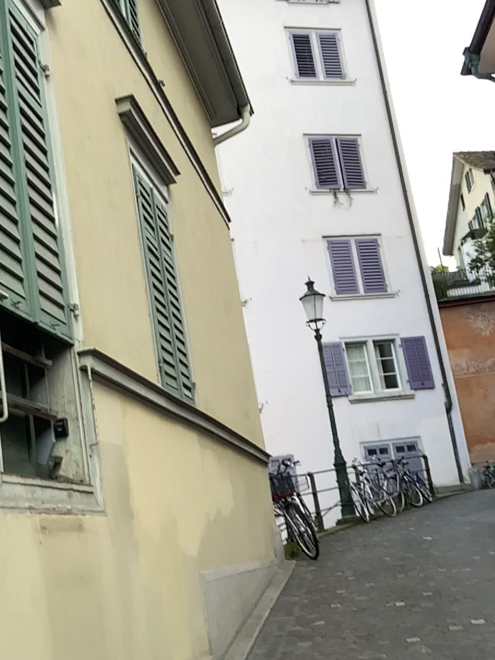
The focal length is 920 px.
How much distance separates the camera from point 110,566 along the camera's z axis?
4.14m

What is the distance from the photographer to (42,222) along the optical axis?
13.9ft

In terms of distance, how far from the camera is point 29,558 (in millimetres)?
3242

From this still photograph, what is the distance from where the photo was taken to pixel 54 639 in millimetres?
3303

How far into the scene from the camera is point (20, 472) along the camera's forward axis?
3.68 meters

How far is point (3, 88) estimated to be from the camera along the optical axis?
3.98 m

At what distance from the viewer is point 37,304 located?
4.02 meters
